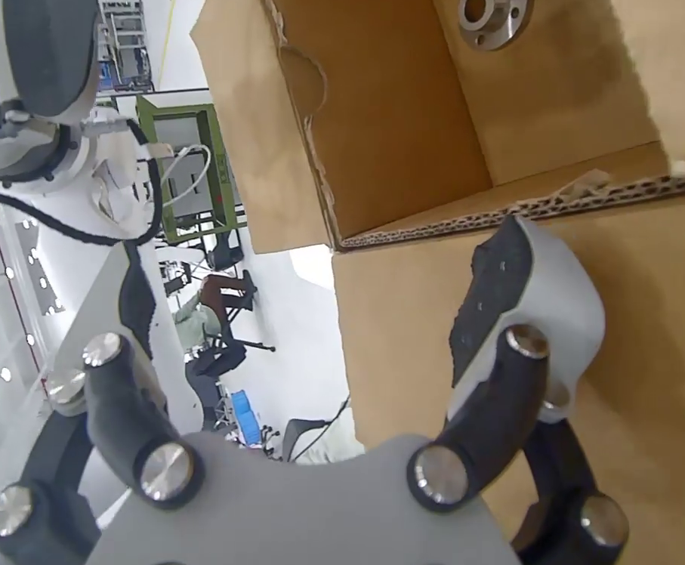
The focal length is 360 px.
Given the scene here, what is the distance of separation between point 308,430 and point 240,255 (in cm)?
259.0

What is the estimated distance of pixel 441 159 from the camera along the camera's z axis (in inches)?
10.89

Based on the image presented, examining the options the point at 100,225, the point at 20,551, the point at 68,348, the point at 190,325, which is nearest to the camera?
the point at 20,551

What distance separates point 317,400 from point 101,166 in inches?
109.92

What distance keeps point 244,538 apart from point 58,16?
0.502 ft

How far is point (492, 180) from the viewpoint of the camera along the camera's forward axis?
0.965 ft

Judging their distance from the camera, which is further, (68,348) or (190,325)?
(190,325)

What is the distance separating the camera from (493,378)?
3.02 inches

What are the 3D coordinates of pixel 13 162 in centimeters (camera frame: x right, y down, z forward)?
(-17.9, -6.2, 17.1)

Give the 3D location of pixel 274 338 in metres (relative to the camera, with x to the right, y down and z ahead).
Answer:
(-0.641, 0.513, 3.366)

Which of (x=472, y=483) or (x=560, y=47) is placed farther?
(x=560, y=47)

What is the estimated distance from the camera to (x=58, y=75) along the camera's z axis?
0.345ft

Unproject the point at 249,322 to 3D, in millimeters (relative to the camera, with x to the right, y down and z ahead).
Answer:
(-995, 419, 3825)

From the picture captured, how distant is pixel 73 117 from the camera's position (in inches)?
4.64

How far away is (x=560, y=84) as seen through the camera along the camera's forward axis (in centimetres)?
22.1

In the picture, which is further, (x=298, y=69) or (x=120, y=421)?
(x=298, y=69)

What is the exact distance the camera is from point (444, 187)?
0.277 m

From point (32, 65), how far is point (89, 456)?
127 mm

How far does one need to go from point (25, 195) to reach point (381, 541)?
0.285 metres

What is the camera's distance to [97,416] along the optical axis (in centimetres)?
6.9

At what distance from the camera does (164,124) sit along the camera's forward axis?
5.087ft

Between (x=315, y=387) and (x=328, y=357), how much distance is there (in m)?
0.461

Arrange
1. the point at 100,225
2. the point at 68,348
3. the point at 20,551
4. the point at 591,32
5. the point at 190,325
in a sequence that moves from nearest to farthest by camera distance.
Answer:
the point at 20,551
the point at 68,348
the point at 591,32
the point at 100,225
the point at 190,325
